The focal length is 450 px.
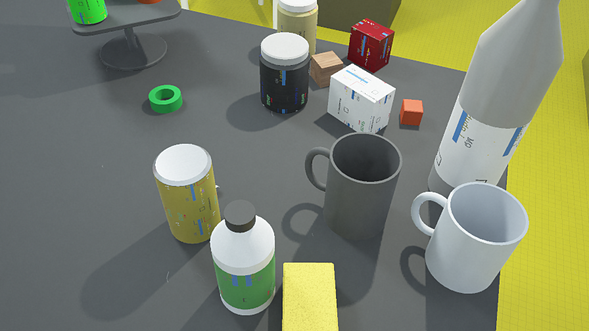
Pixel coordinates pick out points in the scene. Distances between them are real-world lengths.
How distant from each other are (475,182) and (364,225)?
0.462ft

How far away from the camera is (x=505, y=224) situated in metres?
0.535

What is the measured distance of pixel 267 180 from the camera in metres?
0.659

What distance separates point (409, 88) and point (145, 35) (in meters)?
0.526

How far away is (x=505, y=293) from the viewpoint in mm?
1250

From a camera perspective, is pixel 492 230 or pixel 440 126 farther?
pixel 440 126

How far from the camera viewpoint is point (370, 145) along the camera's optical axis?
1.898 feet

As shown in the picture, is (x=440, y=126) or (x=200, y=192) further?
(x=440, y=126)

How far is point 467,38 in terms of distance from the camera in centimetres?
214.9

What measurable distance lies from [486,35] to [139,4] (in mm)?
573

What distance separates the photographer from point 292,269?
1.689 feet

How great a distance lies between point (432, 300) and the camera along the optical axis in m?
0.537

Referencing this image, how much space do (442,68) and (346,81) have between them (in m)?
0.263

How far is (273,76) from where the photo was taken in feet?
2.308

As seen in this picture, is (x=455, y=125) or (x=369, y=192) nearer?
(x=369, y=192)

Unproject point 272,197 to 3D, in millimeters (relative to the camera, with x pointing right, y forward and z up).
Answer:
(-31, 638, -45)

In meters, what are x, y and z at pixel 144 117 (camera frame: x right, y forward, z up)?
(-0.246, 0.746, 0.078)

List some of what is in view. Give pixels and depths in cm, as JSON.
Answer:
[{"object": "can", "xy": [188, 192], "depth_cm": 50.4}, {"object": "box", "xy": [360, 100], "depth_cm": 68.9}, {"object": "mug", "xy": [352, 197], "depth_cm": 53.2}]
